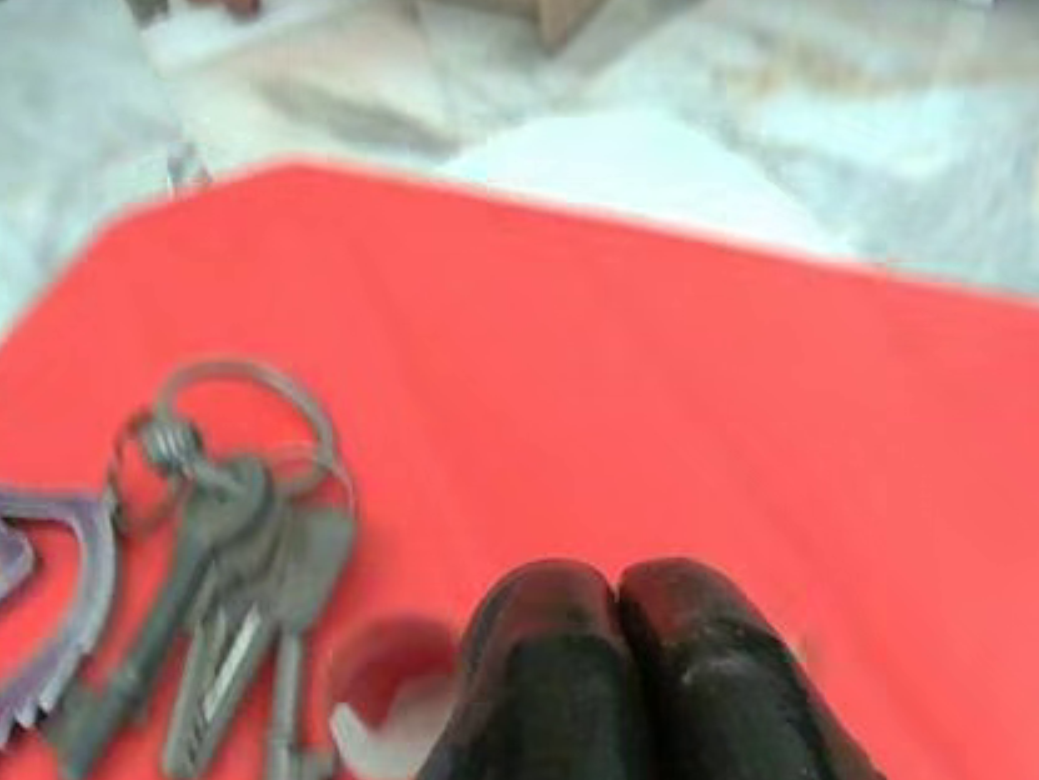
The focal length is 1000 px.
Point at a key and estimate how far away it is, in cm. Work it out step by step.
Pixel: (213, 518)
Endpoints: (60, 769), (255, 458)
Size in pixels = √((255 − 60)² + (769 − 458)²) = 367 px
True size ≈ 6.7 cm
Distance from the camera = focal length × true size ÷ size in pixels = 1000 × 6.7 ÷ 367 = 18.3 cm
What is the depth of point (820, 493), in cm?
19.6
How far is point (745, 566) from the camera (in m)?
0.19
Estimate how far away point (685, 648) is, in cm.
7.3
